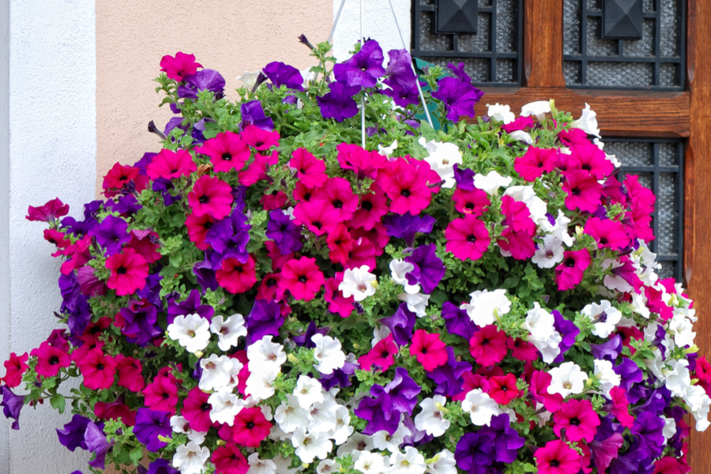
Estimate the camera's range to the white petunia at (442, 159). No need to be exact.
Roughly 4 ft.
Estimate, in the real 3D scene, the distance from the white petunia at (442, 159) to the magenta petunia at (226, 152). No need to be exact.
Roughly 1 ft.
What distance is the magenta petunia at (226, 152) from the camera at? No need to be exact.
Roughly 4 ft.
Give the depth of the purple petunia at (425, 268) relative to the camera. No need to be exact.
Roughly 4 ft.
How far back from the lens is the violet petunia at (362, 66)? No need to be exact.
Roughly 4 ft.
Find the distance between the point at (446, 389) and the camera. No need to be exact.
Roughly 4 ft.
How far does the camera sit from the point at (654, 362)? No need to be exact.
Roughly 4 ft.
